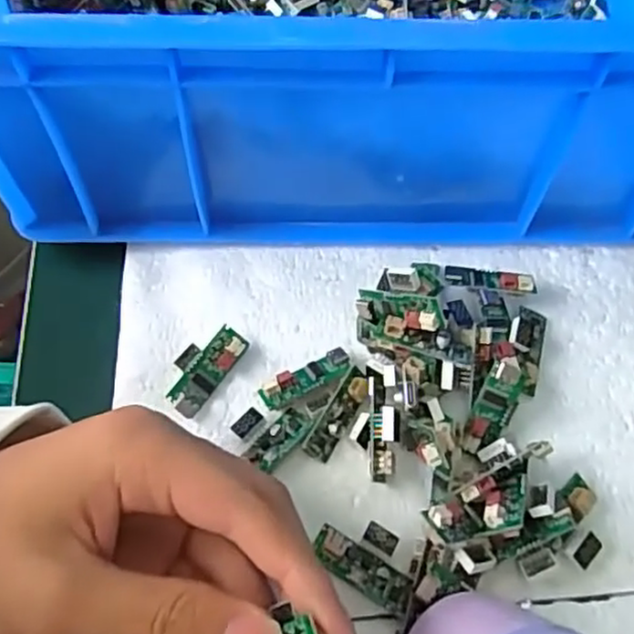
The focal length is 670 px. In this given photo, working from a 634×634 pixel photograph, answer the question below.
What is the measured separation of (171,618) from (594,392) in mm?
190

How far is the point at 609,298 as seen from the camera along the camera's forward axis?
309 millimetres

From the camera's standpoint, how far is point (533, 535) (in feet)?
0.835

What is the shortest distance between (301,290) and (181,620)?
0.146 m

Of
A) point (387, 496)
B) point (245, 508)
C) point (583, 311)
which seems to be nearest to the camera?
point (245, 508)

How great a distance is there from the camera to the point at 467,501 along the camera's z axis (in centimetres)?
25.7

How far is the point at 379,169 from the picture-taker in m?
0.294

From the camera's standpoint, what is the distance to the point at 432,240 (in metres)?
0.314

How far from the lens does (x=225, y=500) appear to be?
0.682 ft

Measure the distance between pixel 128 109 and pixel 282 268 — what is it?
0.103m

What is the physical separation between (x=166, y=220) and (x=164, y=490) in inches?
5.64

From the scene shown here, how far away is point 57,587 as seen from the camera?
200mm

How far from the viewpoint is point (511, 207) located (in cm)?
31.0

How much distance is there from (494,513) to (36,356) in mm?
213

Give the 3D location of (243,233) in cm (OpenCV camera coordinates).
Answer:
(-3.5, -4.1, 31.0)

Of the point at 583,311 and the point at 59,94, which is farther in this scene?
the point at 583,311

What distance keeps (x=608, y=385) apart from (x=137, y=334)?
0.674 feet

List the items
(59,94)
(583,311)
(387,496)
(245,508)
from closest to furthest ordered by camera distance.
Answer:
1. (245,508)
2. (59,94)
3. (387,496)
4. (583,311)

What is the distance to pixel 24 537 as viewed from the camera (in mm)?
203

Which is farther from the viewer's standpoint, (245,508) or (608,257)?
(608,257)

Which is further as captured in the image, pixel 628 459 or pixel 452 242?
pixel 452 242

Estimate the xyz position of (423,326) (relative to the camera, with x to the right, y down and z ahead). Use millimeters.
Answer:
(42, 2, 264)

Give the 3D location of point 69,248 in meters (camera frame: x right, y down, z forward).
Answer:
(-0.115, -0.033, 0.309)
